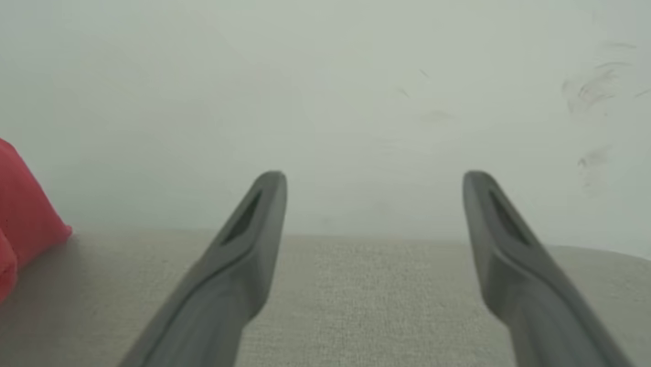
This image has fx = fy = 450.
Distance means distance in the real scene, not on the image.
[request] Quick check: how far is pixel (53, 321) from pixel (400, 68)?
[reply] 405 millimetres
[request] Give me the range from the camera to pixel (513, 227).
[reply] 87 millimetres
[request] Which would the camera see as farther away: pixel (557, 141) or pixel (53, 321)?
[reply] pixel (557, 141)
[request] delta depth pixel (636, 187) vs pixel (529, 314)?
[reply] 476 millimetres
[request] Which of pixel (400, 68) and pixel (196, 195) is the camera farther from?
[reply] pixel (196, 195)
